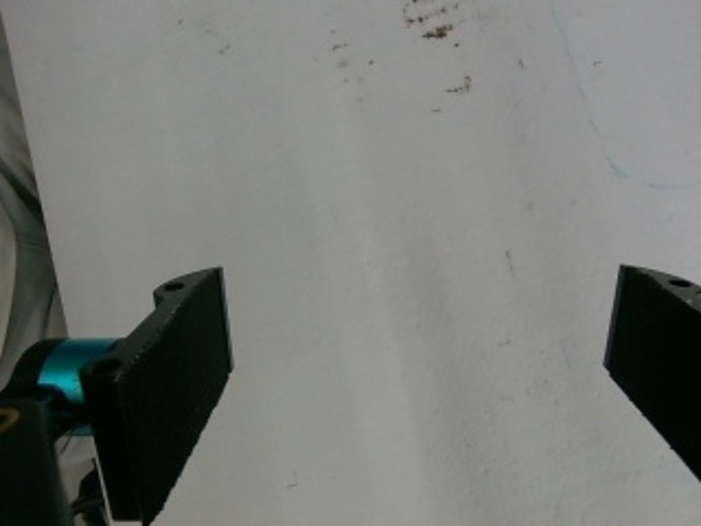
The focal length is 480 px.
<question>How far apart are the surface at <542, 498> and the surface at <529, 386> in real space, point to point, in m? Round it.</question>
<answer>About 0.05 m</answer>
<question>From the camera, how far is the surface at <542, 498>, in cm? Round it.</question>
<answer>About 23 cm</answer>
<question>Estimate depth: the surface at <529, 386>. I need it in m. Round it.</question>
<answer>About 0.23 m</answer>
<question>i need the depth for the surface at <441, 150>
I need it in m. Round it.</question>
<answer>About 0.25 m</answer>
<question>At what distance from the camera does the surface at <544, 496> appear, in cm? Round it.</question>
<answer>About 23 cm</answer>
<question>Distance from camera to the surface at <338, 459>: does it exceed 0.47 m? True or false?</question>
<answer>False</answer>
